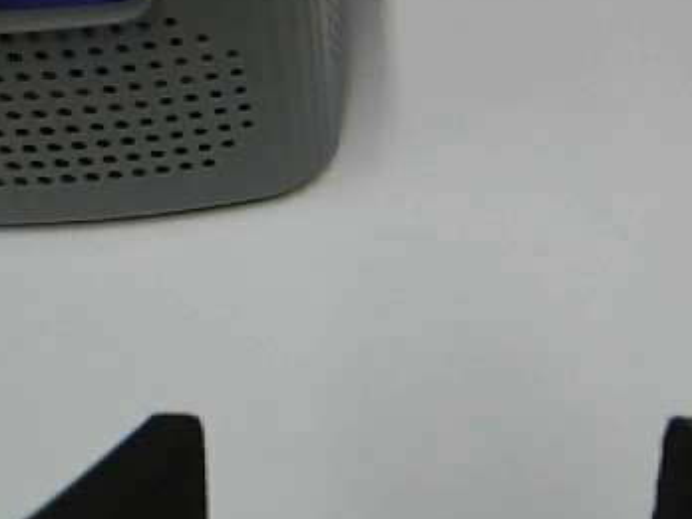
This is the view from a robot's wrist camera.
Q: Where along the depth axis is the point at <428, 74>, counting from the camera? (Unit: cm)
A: about 53.4 centimeters
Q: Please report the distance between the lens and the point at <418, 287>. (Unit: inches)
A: about 17.5 inches
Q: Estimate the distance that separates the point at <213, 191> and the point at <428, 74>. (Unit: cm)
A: about 14.3 centimeters
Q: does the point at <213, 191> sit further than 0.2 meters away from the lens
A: yes
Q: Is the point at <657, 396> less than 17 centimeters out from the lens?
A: no
